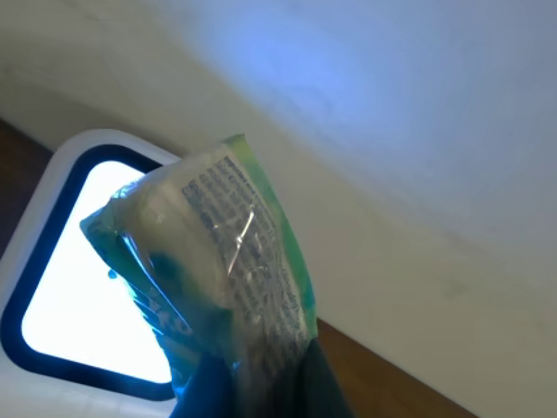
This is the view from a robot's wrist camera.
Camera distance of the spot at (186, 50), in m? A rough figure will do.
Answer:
0.18 m
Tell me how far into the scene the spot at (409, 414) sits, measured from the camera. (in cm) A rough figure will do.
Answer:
33 cm
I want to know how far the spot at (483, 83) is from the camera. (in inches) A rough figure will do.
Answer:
6 in
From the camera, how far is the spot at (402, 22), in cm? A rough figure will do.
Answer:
15 cm
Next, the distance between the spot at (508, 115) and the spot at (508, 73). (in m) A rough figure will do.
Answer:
0.02 m
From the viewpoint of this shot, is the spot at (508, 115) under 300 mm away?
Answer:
yes
